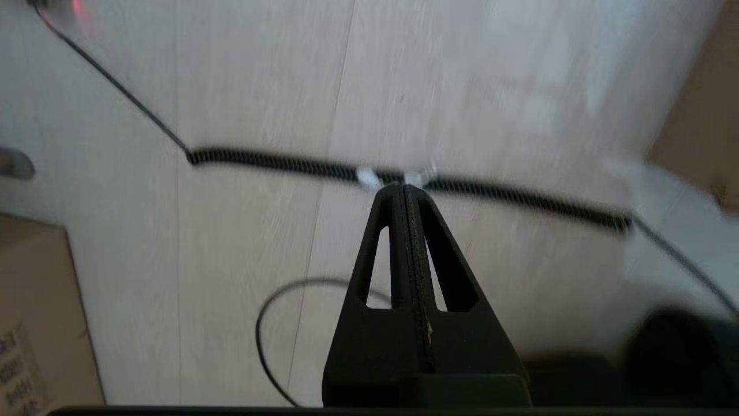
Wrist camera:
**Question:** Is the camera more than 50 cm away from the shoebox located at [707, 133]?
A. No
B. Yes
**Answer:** A. No

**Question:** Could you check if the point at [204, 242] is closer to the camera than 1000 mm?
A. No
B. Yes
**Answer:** B. Yes

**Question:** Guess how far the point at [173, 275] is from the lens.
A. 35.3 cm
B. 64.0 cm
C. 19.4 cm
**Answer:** B. 64.0 cm

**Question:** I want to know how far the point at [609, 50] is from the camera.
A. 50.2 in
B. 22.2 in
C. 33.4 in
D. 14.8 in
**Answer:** D. 14.8 in

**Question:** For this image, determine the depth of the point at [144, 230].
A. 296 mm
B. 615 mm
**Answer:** B. 615 mm

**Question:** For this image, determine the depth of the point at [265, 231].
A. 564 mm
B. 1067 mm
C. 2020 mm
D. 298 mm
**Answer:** A. 564 mm

